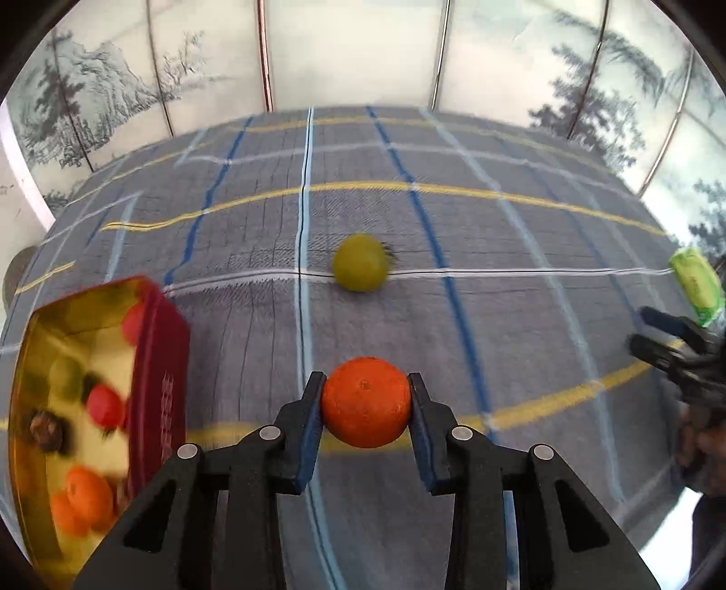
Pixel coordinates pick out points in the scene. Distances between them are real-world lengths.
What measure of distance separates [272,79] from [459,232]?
741 mm

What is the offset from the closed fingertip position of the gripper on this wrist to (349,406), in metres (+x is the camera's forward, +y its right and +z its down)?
(-0.040, -0.005, -0.001)

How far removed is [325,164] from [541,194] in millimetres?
269

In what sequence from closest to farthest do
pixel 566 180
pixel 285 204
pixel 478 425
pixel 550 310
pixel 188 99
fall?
pixel 478 425
pixel 550 310
pixel 285 204
pixel 566 180
pixel 188 99

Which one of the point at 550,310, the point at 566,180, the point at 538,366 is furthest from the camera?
the point at 566,180

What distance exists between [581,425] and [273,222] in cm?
28.5

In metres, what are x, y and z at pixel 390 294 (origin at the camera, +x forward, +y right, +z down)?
(0.184, 0.017, -0.008)

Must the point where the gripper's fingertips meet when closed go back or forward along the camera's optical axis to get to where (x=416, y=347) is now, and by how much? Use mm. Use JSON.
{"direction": "forward", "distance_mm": 34}

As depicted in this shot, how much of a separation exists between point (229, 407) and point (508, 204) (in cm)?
30.9

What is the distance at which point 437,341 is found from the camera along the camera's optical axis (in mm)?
167

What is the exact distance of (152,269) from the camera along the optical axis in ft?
0.618

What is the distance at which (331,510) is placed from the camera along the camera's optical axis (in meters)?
0.111

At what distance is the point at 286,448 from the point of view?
0.067m

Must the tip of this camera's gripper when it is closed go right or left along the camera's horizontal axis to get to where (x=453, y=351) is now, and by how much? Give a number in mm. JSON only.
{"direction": "right", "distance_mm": 55}

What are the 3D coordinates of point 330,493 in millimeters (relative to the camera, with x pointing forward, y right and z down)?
(116, -17, 93)

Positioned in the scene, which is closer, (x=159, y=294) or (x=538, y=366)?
(x=159, y=294)

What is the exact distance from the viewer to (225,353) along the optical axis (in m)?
0.145

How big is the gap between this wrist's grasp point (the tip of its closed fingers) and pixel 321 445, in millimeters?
42

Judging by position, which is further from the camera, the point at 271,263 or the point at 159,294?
the point at 271,263

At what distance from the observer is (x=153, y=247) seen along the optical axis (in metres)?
0.203

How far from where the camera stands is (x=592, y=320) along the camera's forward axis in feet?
0.596

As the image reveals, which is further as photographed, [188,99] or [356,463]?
[188,99]

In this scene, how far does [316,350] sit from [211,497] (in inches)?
4.34

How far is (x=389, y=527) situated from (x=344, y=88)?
89.6 cm

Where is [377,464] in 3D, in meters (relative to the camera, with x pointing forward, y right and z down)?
(0.127, 0.007, 0.080)

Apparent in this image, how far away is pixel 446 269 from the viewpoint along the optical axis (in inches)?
7.85

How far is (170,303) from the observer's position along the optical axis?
0.144 m
